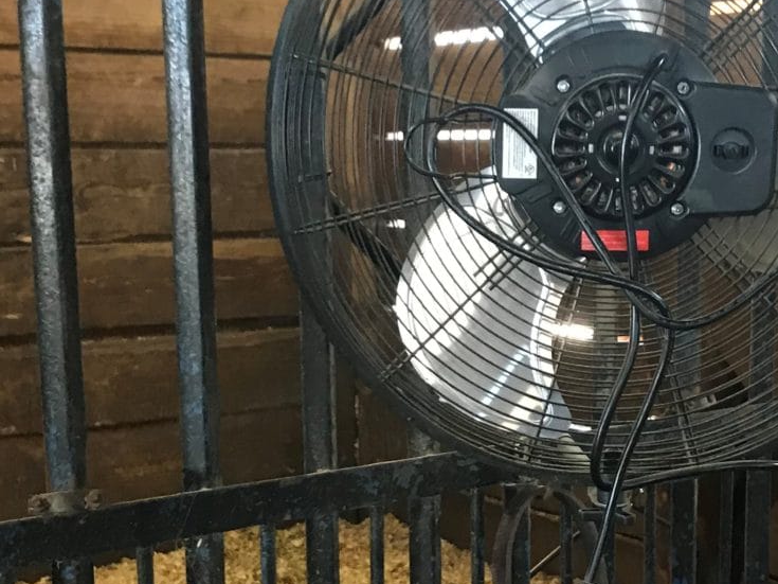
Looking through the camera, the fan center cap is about one hundred twenty-three centimetres away.
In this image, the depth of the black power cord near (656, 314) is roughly one hundred twenty-one centimetres.
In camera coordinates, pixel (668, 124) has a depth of one hundred twenty-three centimetres.
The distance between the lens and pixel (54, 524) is one hundred twenty-two centimetres.
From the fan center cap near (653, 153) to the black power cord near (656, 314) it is twelve centimetres.
